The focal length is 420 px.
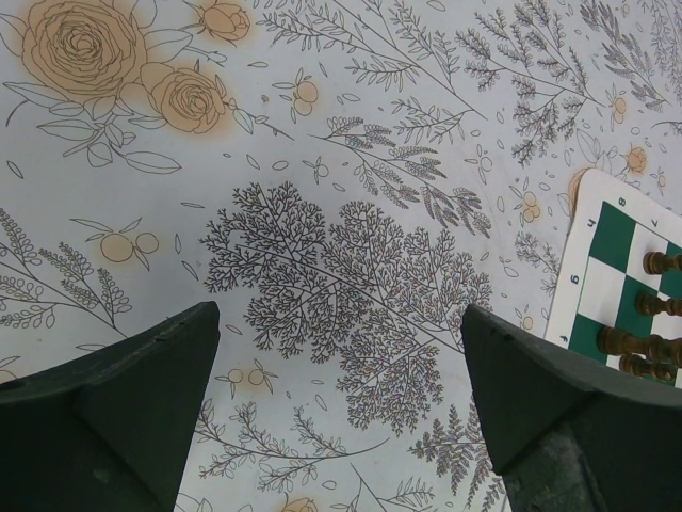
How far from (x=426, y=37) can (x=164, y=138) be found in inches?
5.65

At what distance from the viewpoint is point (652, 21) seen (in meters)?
0.29

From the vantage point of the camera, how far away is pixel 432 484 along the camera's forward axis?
8.39 inches

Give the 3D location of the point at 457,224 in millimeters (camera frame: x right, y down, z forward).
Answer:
(62, -19, 222)

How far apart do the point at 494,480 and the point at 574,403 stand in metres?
0.19

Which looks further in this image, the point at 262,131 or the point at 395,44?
the point at 395,44

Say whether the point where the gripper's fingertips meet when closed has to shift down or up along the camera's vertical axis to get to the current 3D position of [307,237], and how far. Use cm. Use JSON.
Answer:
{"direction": "up", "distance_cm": 3.0}

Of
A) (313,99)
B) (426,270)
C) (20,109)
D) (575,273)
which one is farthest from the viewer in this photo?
(575,273)

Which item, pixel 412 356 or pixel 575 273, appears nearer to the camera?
pixel 412 356

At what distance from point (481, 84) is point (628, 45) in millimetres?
136

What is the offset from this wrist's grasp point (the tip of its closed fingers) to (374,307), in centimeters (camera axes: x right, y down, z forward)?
(1.7, 0.4, 5.3)

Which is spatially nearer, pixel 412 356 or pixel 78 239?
pixel 78 239

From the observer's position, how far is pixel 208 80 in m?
0.17

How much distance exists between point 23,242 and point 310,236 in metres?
0.11

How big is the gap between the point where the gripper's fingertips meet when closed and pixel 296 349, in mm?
47

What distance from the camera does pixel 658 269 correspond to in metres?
0.28

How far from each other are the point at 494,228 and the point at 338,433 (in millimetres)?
137

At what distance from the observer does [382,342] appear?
0.20 meters

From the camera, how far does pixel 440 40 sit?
0.22 m

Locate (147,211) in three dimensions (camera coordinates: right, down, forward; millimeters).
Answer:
(-78, -19, 165)

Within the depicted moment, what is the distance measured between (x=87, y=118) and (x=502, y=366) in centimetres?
16.9

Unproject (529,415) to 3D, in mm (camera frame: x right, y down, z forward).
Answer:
(41, 34, 91)

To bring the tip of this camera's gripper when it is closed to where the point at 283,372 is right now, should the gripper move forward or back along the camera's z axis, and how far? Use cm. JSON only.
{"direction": "forward", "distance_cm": 3.5}

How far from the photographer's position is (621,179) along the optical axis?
274 mm

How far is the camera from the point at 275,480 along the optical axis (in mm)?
182

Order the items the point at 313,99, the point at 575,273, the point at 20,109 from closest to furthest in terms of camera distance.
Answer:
the point at 20,109
the point at 313,99
the point at 575,273

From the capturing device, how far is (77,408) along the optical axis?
0.07 meters
